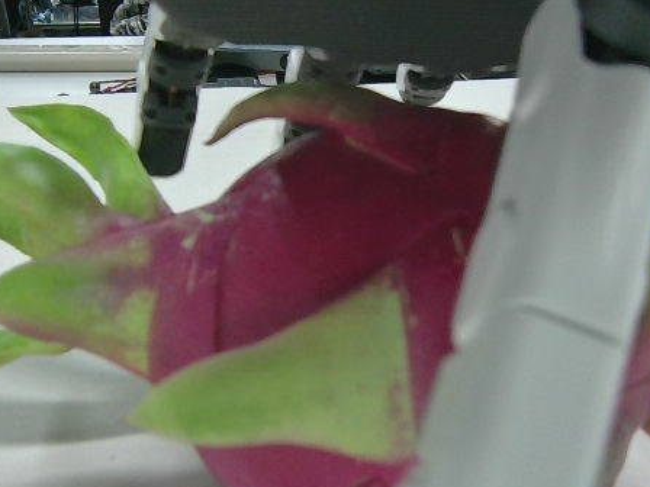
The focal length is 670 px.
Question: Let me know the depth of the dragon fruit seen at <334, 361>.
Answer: About 4.4 in

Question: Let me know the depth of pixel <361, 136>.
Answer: About 5.0 in

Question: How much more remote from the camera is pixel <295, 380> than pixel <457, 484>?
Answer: About 1.8 in

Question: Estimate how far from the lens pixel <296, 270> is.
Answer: About 4.8 in

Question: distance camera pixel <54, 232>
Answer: About 6.5 in

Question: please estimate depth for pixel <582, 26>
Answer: About 2.7 in

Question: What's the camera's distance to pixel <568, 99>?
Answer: About 2.6 in

